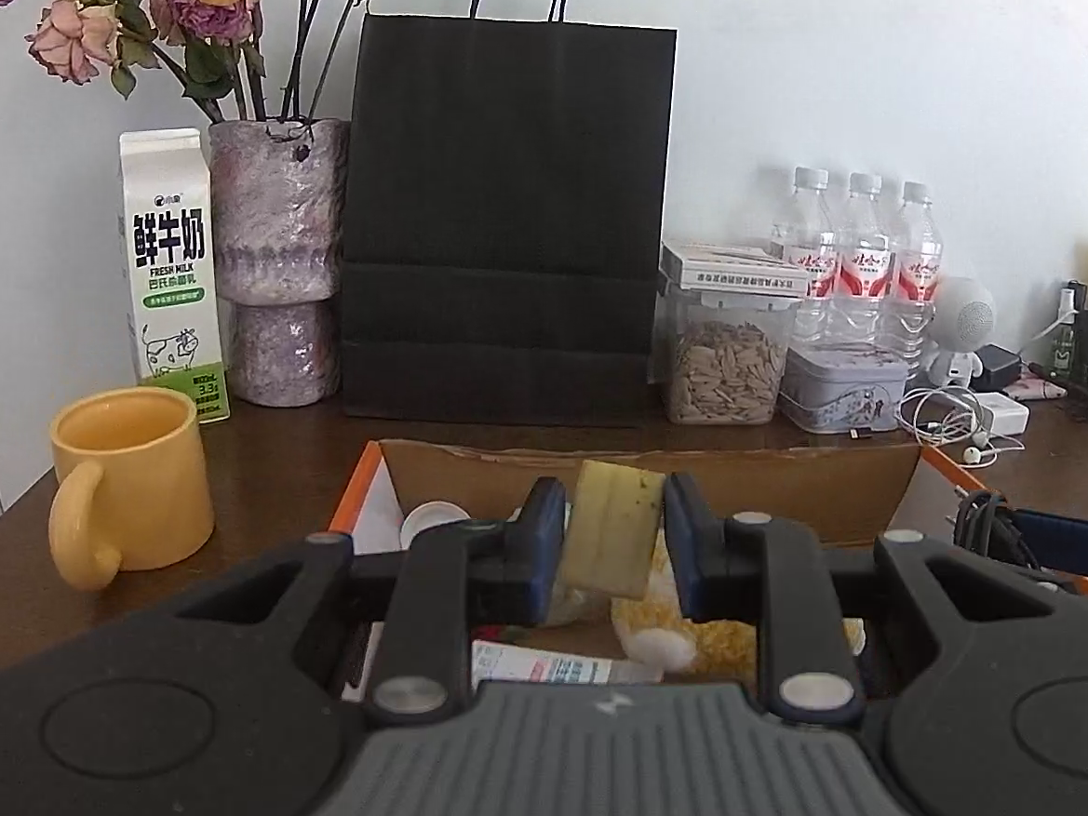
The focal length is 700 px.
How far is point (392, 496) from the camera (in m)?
0.351
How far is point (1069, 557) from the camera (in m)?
0.175
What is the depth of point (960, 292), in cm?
67.6
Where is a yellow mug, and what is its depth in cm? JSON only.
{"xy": [131, 503], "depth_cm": 29.1}
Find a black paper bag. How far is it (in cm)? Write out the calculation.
Location: (508, 151)
Opposite edges: (350, 158), (664, 182)
Size in the image = sqrt((664 - 350)**2 + (182 - 158)**2) = 315 px
Physical size ~ 24.8 cm
Distance from the camera = focal length * physical size / size in the image = 700 * 24.8 / 315 = 55.1 cm
